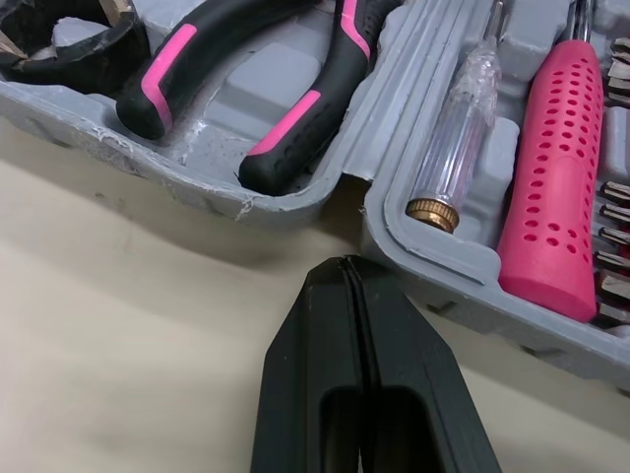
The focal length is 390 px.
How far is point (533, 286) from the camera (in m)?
0.083
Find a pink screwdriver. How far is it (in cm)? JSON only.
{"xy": [556, 168], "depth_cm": 10.0}
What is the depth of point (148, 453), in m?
0.079
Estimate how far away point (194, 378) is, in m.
0.086
